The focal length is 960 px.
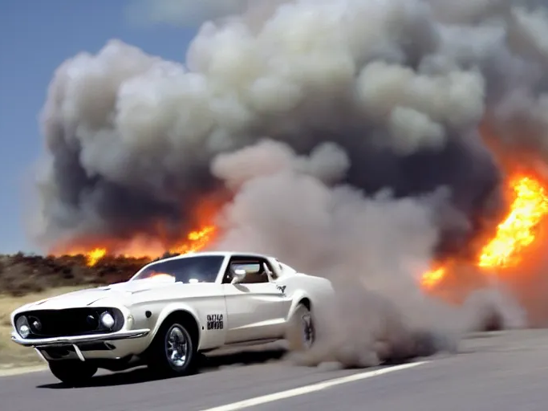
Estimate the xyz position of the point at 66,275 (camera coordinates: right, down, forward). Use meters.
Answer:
(-6.39, 2.16, 29.71)

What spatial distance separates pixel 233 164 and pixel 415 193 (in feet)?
20.9

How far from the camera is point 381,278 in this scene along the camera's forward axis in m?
16.6

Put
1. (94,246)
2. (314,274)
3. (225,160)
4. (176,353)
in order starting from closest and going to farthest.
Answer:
(176,353) → (314,274) → (225,160) → (94,246)

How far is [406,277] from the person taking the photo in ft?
53.0

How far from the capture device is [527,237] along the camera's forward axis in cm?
3037

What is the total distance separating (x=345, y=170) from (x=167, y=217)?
299 inches

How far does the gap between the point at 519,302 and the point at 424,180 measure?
12.5 metres

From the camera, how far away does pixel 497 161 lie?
36301 millimetres

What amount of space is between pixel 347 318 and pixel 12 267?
70.9 ft

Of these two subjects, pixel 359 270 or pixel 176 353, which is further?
pixel 359 270

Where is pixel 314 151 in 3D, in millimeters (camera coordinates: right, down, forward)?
(1383, -1830, 32413)

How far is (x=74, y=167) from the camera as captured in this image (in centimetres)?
4056

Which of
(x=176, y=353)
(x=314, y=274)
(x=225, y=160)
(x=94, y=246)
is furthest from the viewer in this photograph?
(x=94, y=246)

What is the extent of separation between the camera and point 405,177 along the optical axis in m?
33.6

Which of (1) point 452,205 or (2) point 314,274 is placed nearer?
(2) point 314,274

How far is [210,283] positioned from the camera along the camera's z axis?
11233mm

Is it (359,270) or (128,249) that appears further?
(128,249)

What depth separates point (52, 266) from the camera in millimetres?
30997

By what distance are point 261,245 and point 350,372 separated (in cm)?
1464

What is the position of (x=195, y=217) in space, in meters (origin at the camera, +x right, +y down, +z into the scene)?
(-2.79, 0.44, 34.17)

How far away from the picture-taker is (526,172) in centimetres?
3618

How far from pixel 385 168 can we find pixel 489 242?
4.34 metres
